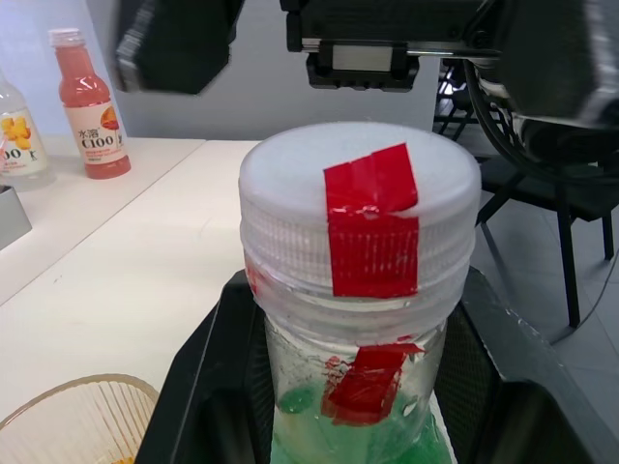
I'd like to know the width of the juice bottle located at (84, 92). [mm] 58mm
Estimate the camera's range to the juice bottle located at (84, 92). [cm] 50.4cm
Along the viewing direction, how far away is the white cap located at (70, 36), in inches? 19.0in
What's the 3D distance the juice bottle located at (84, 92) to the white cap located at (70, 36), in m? 0.069m
